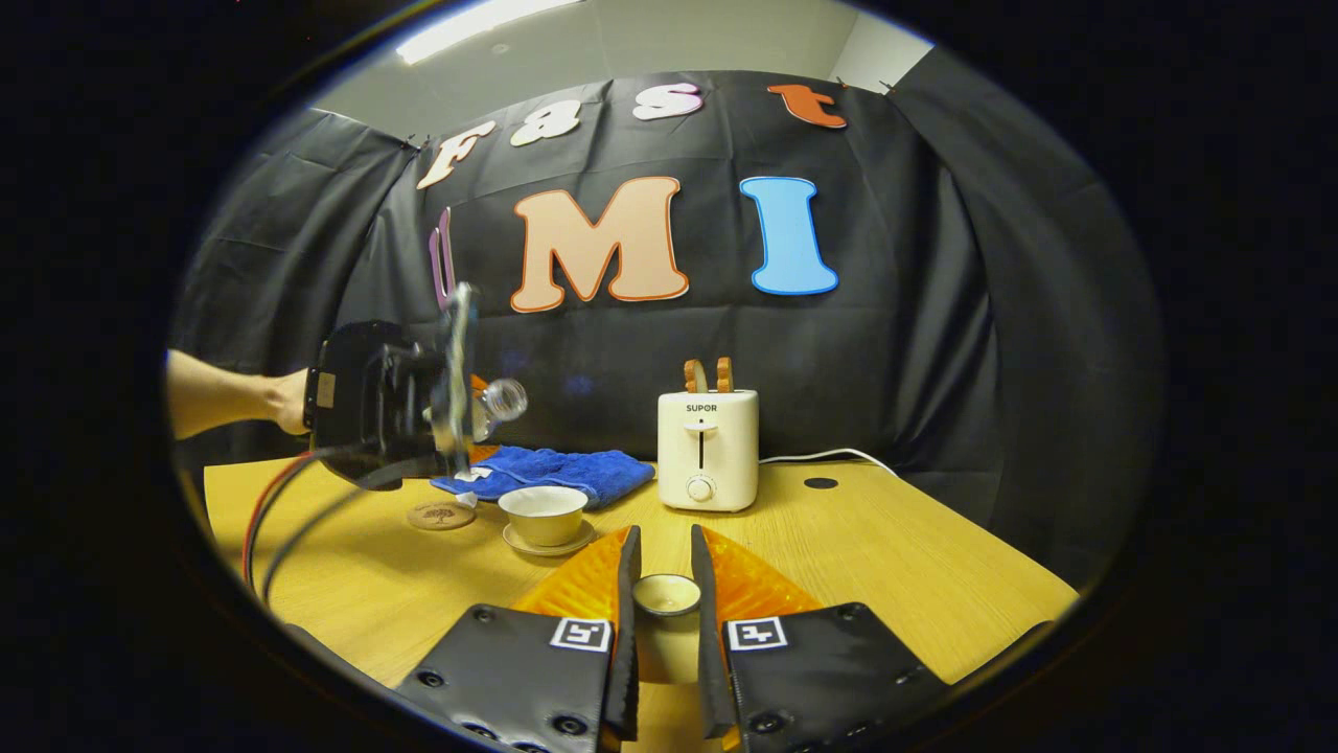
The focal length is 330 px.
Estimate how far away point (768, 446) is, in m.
0.633
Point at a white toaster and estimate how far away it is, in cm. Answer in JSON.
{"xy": [708, 419], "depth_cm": 39.7}
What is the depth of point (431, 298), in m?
0.729
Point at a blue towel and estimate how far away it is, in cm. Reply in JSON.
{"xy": [606, 474], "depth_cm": 46.3}
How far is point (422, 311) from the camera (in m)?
0.738
